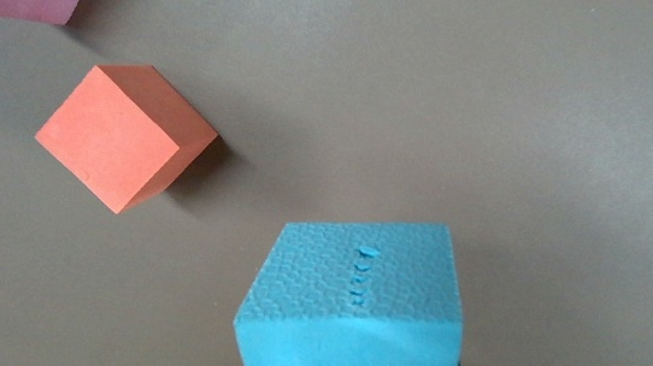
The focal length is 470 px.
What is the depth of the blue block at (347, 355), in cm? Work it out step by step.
Actual span ~ 5.6 cm
Endpoints: (241, 355), (459, 355)
Span in the image = 459 - 241 = 218 px
Distance from the camera = focal length * actual span / span in the image = 470 * 5.6 / 218 = 12.1 cm
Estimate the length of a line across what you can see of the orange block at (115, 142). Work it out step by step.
Actual span ~ 8.0 cm
Endpoints: (81, 179), (170, 86)
Span in the image = sqrt((170 - 81)**2 + (179 - 86)**2) = 129 px
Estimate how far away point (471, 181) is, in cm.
32.3
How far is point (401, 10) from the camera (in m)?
0.293
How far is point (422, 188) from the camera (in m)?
0.326
